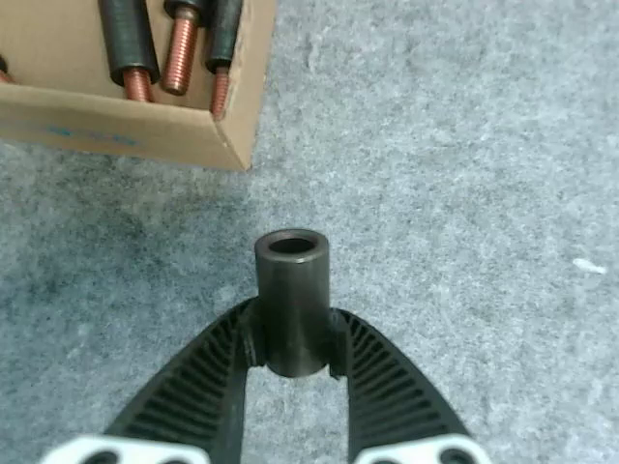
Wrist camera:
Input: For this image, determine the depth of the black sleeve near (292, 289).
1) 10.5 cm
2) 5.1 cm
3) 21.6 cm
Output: 1) 10.5 cm
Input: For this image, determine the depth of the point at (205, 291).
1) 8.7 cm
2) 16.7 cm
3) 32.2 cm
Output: 2) 16.7 cm
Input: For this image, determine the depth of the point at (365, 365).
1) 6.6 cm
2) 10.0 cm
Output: 2) 10.0 cm
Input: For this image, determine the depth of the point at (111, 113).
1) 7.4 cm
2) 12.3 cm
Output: 2) 12.3 cm
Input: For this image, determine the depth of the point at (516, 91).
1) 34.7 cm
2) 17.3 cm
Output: 2) 17.3 cm
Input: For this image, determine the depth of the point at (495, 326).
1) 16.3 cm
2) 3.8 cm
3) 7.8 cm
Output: 1) 16.3 cm
